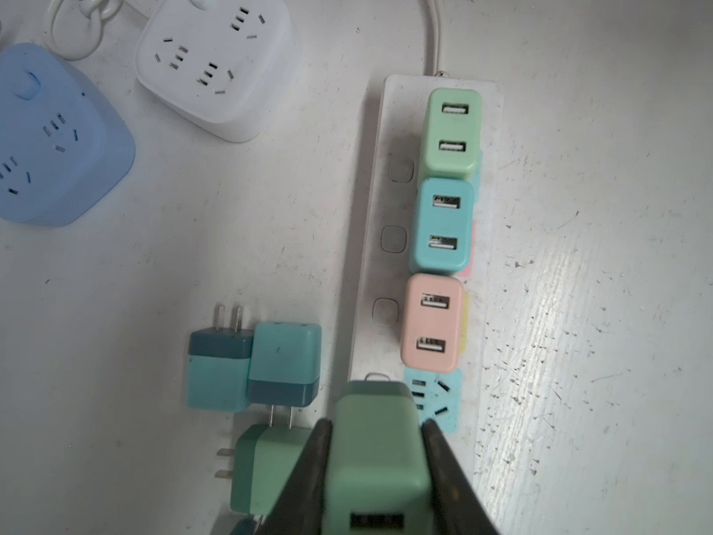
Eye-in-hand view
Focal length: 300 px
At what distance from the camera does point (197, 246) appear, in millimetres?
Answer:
Around 234 millimetres.
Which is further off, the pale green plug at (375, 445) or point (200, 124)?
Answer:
Point (200, 124).
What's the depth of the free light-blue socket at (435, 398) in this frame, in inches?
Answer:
Around 6.8 inches.
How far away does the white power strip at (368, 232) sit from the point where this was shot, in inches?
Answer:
Around 7.4 inches.
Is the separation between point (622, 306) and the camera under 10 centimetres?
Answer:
No.
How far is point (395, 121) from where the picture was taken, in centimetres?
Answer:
Around 18.8 centimetres.
